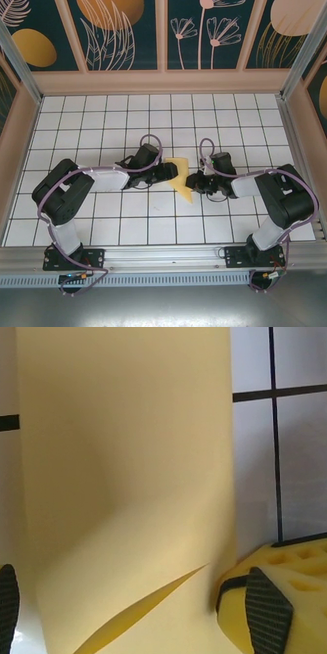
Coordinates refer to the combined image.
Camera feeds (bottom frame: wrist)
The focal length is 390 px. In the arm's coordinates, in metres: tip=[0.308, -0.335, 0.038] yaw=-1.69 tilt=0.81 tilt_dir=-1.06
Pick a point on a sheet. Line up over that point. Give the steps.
Sheet: at (118, 450)
Going straight down, the gripper lands at: (76, 558)
Error right in the picture ≈ 0.015 m
Error up in the picture ≈ 0.032 m
Picture right, in the arm's axes = (cos(yaw), sin(yaw)) = (cos(-1.69), sin(-1.69)) = (-0.119, -0.993)
Picture up, in the arm's axes = (-sin(yaw), cos(yaw)) = (0.993, -0.119)
Move = error right × picture right + error up × picture up = 0.015 × (-0.119, -0.993) + 0.032 × (0.993, -0.119) = (0.030, -0.019) m
New position = tip + move = (0.308, -0.335) + (0.030, -0.019) = (0.338, -0.354) m
Length of the move = √(0.030² + (-0.019)²) = 0.036 m
Lined up to begin with (within 0.02 m)? 0.036 ≥ 0.02, so no
